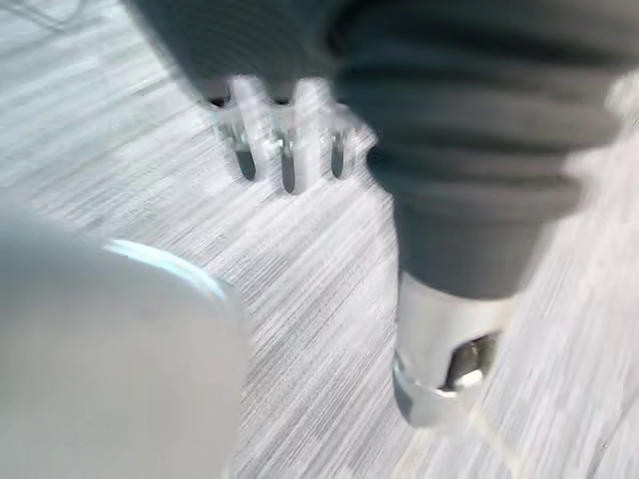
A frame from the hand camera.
### Camera distance of point (360, 347)?
(a) 25.0in
(b) 55.6in
(c) 82.9in
(d) 37.3in
a

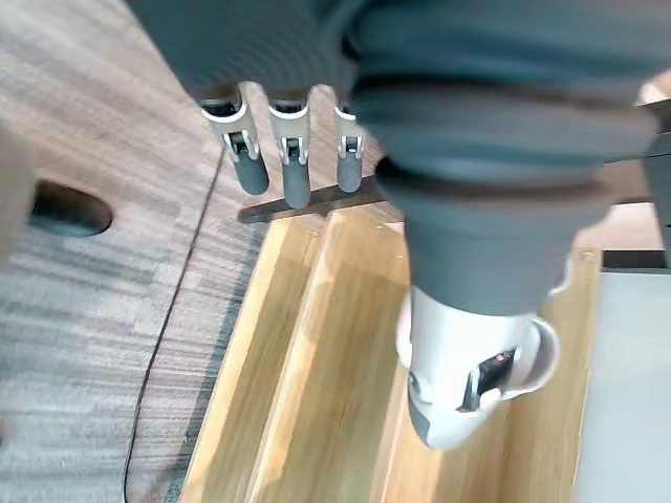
### Camera distance of point (570, 403)?
(a) 12.9in
(b) 21.3in
(c) 4.7in
(d) 7.7in
a

